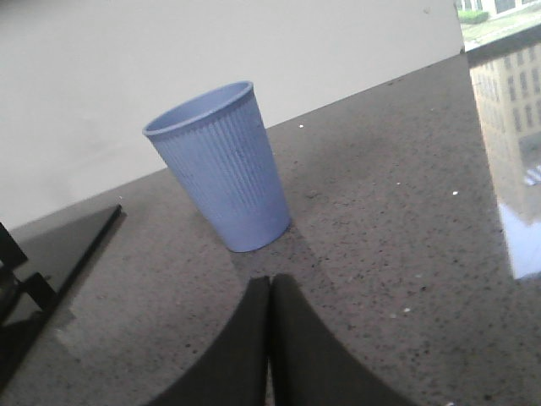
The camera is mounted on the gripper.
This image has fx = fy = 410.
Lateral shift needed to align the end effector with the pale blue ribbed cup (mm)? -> left: 32 millimetres
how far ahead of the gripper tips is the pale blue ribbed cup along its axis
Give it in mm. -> ~158 millimetres
